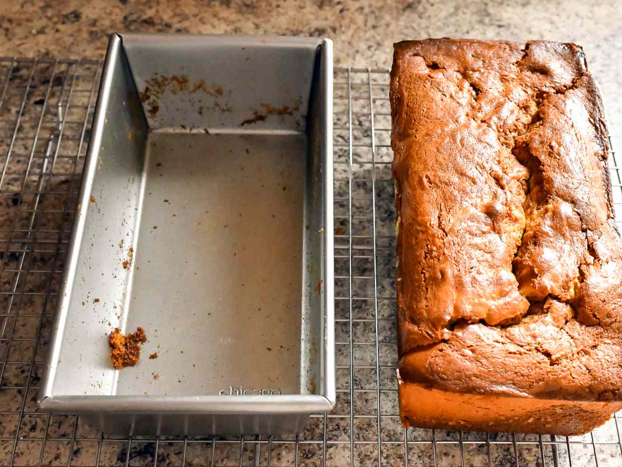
the baked loaf at column 509, row 242 depth from viewpoint	460 mm.
depth margin the point at column 58, row 194 over the point at column 611, row 336	94 mm.
camera range to the empty loaf pan at column 204, row 240	538 mm.
true distance the baked loaf at column 509, row 242 to the empty loaf pan at column 204, row 240	176 mm.
the point at column 438, row 361 distance from viewpoint	439 mm.
depth at the point at column 516, row 95	499 mm.
